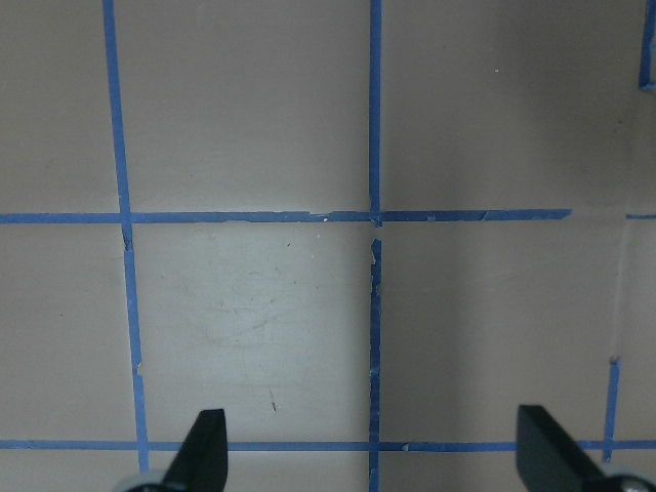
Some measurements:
From where the picture was taken, the point at (429, 403) is about 48.3 centimetres away.
The z-distance from the camera to the point at (13, 169) is 44.9 centimetres.
The distance between the lens and the point at (320, 315) is 46.9 centimetres.
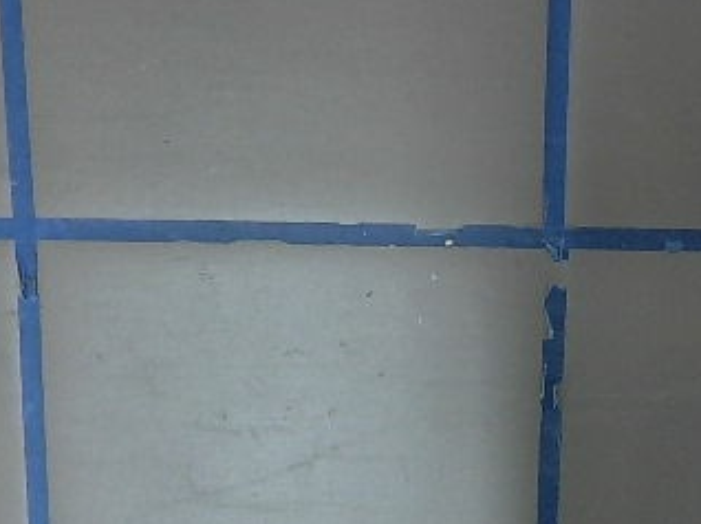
From where the picture was taken, the point at (93, 210) is about 47.4 centimetres away.
The z-distance from the camera to the point at (629, 122) is 44.2 centimetres.
The distance between the lens and the point at (225, 461) is 48.1 centimetres.
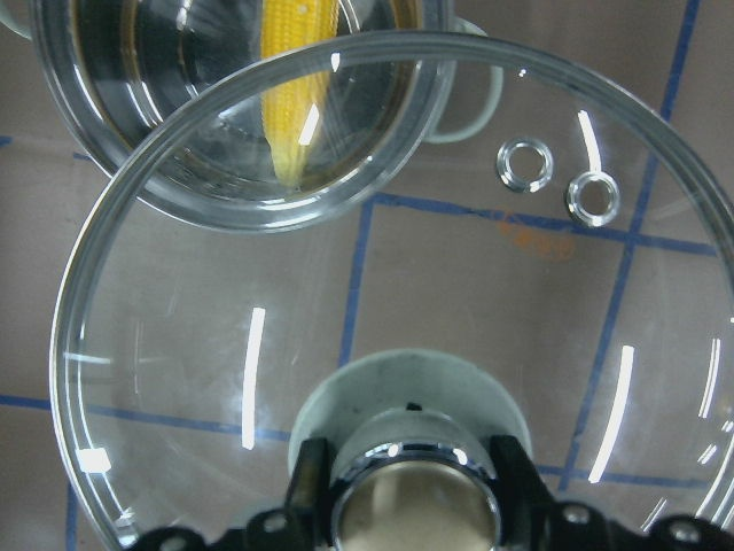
From where the picture was taken, the point at (306, 445) is about 15.0 centimetres away.
The z-distance from the camera to the point at (102, 522) is 18.4 centimetres.
The distance between the lens and the point at (593, 299) is 48.5 centimetres.
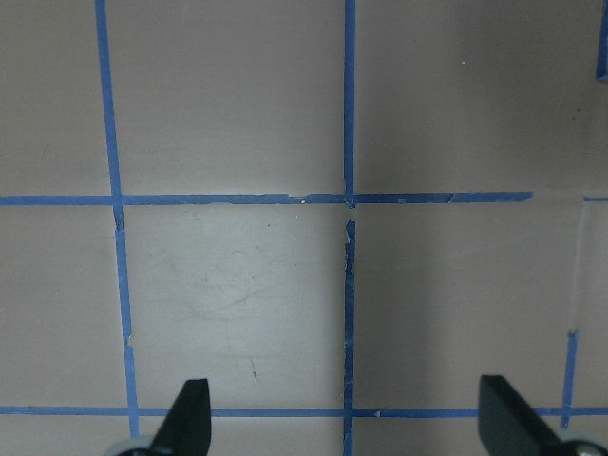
From where the picture was taken, the point at (467, 80) is about 42.7 centimetres away.
The z-distance from the camera to the point at (577, 221) is 44.9 centimetres.
The distance between the lens and the point at (87, 310) is 47.5 centimetres.
